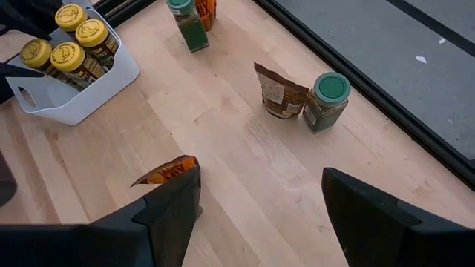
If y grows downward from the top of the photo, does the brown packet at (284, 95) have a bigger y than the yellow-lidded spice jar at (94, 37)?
yes
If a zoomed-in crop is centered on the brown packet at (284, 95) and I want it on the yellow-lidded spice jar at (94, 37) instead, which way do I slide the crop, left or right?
left
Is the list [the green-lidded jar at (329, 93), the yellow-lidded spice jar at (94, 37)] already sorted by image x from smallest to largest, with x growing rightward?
no
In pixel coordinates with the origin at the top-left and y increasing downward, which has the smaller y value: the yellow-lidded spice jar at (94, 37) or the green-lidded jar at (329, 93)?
the yellow-lidded spice jar
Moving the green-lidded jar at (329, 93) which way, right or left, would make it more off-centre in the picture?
right
